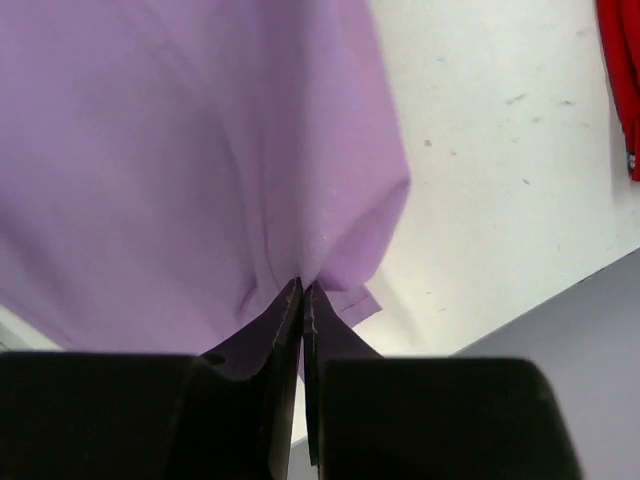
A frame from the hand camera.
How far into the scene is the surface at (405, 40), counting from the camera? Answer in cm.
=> ~23.3 cm
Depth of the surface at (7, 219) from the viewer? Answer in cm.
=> ~22.0 cm
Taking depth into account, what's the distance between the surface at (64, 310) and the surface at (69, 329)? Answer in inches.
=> ~0.6 in
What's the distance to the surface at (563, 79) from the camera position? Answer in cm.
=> ~26.9 cm
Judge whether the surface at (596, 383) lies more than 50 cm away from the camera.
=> No
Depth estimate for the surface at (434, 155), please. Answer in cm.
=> ~26.9 cm
